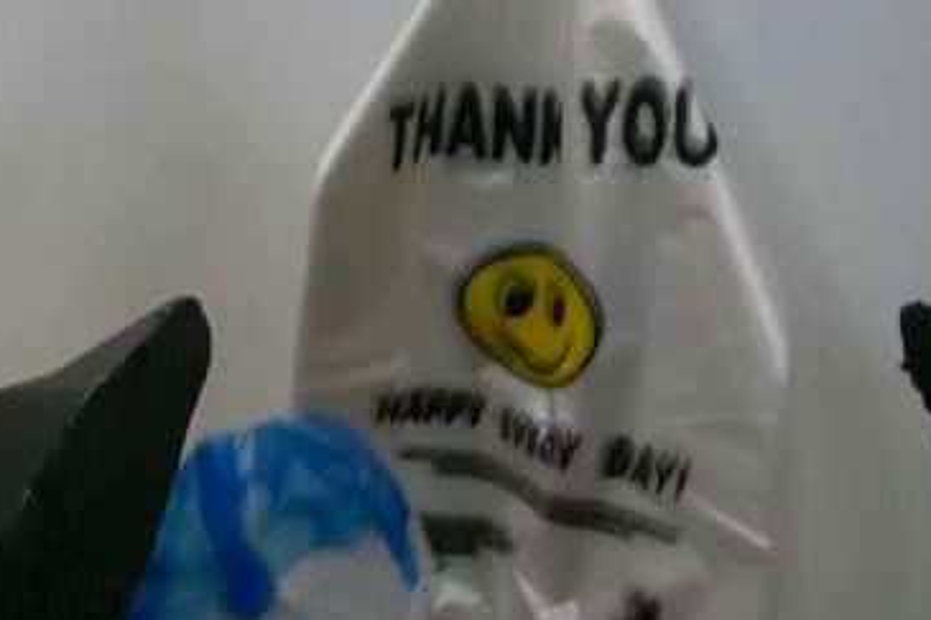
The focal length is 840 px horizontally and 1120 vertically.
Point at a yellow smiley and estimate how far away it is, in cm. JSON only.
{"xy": [531, 312], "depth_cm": 51.2}
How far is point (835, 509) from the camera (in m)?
0.458
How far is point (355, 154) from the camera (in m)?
0.458
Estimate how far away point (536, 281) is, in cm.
51.1
